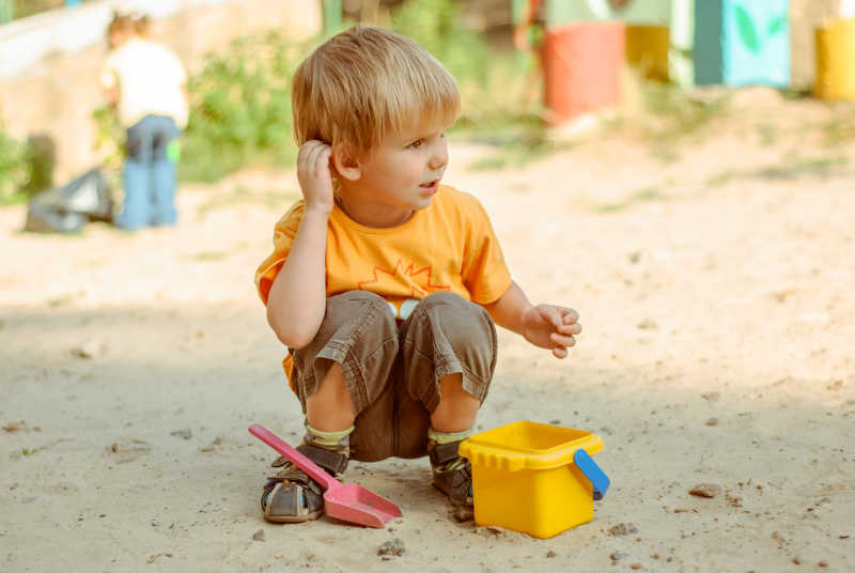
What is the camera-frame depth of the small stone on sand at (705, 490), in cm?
407.4
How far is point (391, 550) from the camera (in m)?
3.675
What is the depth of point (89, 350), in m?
6.879
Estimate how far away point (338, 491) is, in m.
4.016
